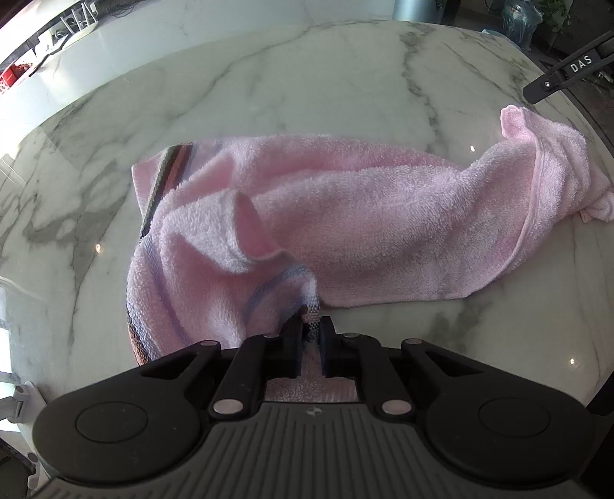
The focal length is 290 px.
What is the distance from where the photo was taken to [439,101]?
0.746 feet

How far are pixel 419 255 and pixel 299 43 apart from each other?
0.287 meters

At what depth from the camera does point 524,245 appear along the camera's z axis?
14.0cm

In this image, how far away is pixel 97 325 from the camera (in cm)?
15.7

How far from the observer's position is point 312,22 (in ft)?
0.924

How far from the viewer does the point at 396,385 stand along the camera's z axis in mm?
72

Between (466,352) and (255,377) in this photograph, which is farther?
(466,352)

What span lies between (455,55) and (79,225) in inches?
18.48

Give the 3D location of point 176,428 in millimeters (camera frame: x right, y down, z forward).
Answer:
(-30, 36, 53)

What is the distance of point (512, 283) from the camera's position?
167 mm

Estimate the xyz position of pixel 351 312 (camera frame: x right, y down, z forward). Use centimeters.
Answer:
(2.3, 2.4, 15.7)

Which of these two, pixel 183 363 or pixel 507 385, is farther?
pixel 183 363

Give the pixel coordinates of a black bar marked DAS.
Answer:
(568, 73)

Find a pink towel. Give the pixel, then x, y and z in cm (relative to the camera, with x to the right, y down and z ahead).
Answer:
(384, 215), at (4.0, -2.9, 15.0)

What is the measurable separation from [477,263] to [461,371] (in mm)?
94

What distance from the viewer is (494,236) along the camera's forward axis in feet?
0.472

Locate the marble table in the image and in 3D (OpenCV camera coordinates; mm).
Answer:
(307,96), at (-2, -152, 222)

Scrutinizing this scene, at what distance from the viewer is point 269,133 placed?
0.672 feet

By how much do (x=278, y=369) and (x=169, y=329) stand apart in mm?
57
